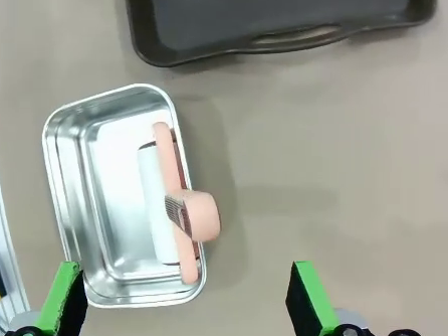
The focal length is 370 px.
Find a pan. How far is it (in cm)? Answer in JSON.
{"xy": [88, 192], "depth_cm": 35.6}
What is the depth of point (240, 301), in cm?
33.7
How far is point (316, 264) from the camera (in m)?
0.318
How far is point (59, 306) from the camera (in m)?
0.105
